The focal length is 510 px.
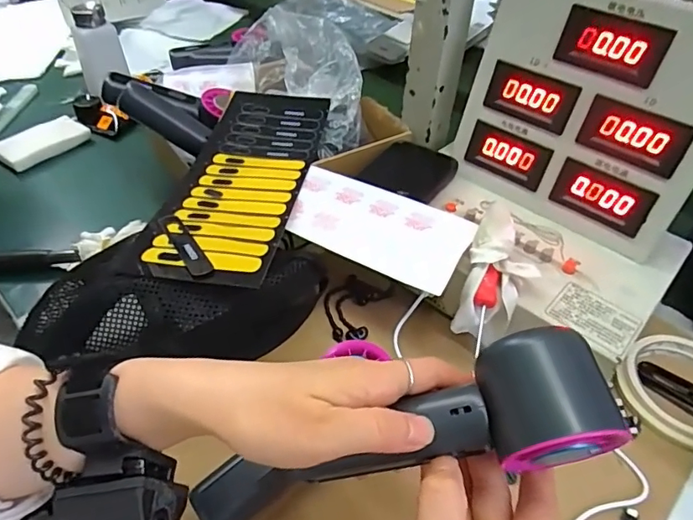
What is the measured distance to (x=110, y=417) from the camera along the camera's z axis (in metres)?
0.246

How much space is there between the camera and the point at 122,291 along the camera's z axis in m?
0.372

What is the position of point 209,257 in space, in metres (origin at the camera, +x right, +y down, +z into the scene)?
(-0.104, -0.002, 0.387)

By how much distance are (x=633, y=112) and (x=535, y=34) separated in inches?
3.99

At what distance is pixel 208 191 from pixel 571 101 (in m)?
0.325

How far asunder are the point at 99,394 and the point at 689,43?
0.449m

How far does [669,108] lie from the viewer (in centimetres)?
39.4

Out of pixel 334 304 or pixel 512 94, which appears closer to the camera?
pixel 334 304

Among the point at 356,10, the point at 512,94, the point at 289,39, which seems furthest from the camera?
the point at 356,10

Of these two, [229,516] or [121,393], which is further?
[229,516]

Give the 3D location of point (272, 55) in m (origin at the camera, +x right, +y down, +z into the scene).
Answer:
(-0.092, -0.253, 0.632)

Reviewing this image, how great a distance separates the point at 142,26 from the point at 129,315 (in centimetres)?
74.0

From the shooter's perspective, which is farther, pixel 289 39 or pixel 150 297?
pixel 289 39

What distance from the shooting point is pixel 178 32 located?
93.9 cm

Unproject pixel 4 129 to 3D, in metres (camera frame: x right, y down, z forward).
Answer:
(-0.444, -0.169, 0.656)

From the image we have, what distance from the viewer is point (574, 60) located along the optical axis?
419mm

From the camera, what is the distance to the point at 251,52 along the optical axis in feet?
2.078

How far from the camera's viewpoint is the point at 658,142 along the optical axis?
401 mm

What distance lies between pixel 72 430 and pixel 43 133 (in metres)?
0.526

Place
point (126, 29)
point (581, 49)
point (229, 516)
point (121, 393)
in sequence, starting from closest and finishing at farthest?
point (121, 393)
point (229, 516)
point (581, 49)
point (126, 29)

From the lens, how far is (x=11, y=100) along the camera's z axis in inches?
28.05

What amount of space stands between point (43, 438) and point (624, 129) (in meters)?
0.455

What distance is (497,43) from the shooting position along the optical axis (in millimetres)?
451
